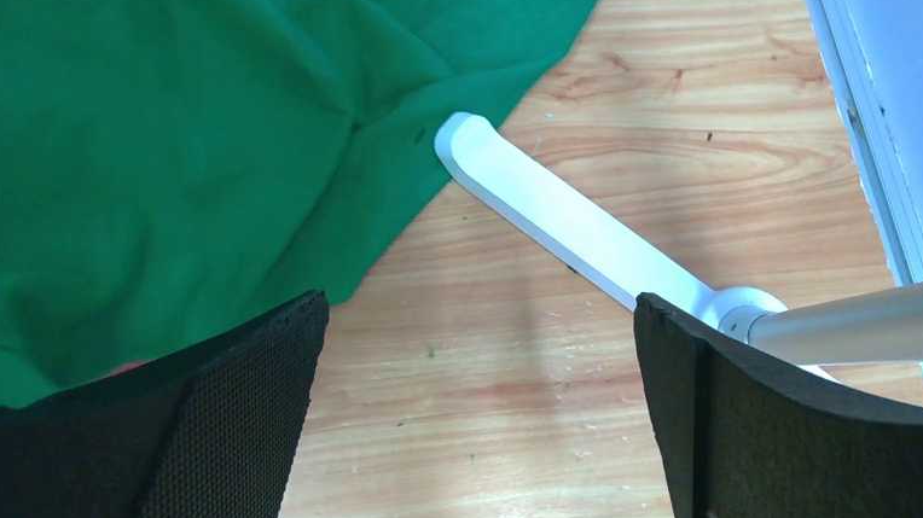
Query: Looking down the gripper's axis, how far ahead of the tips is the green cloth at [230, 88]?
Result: Around 118 millimetres forward.
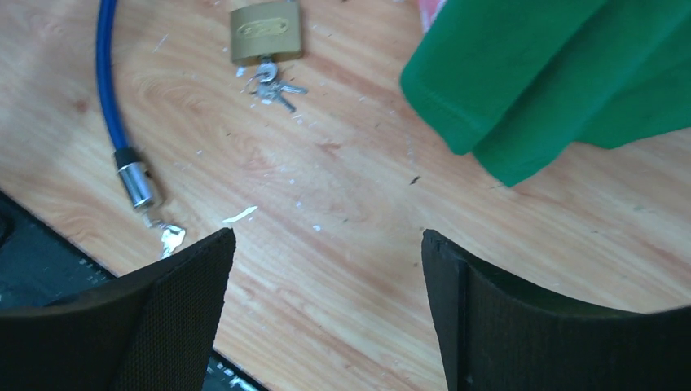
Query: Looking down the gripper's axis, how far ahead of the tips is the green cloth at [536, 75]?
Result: Around 32 millimetres forward.
